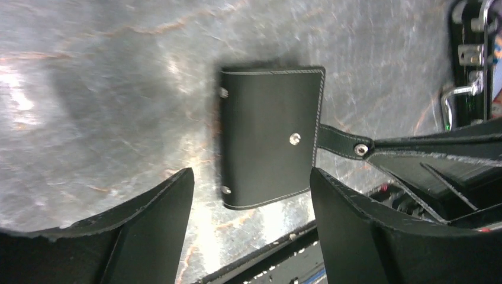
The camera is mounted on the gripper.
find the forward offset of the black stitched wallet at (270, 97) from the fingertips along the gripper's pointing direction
It's 5.2 cm.
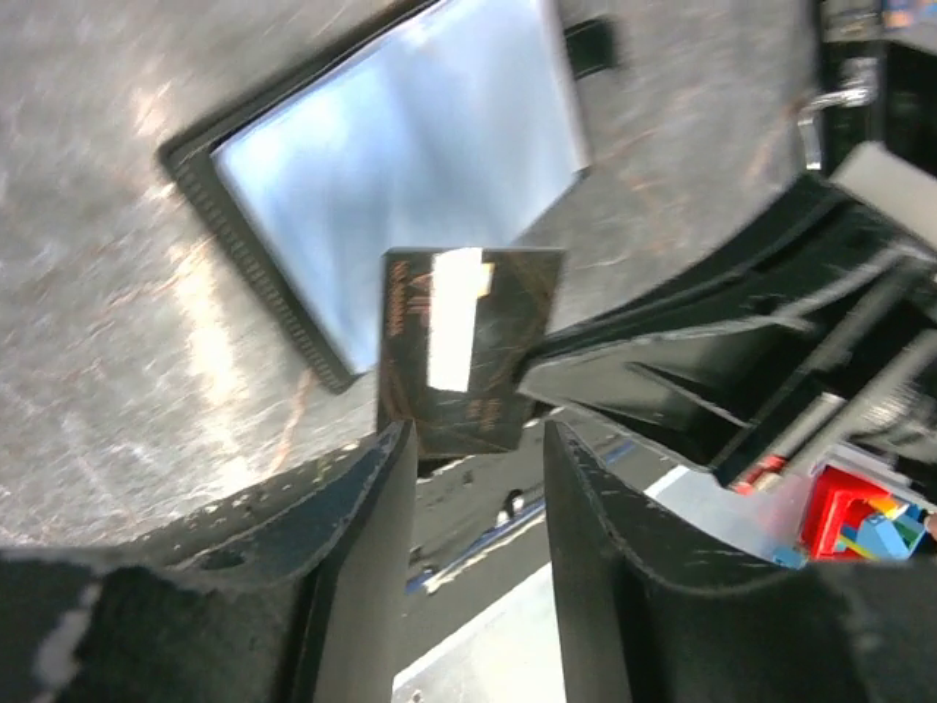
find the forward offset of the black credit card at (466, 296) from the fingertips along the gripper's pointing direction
It's 5.4 cm.
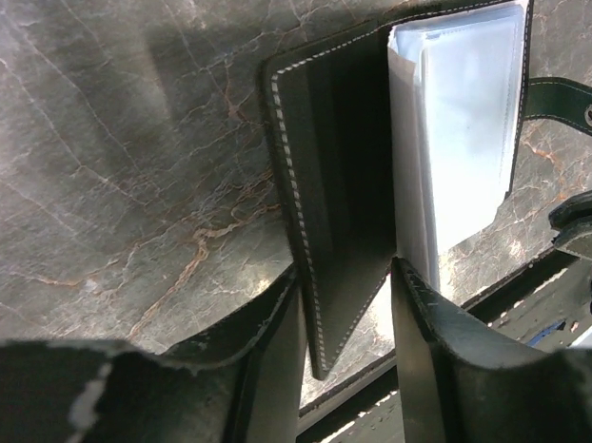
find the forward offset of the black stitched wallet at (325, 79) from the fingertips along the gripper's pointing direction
It's 1.4 cm.
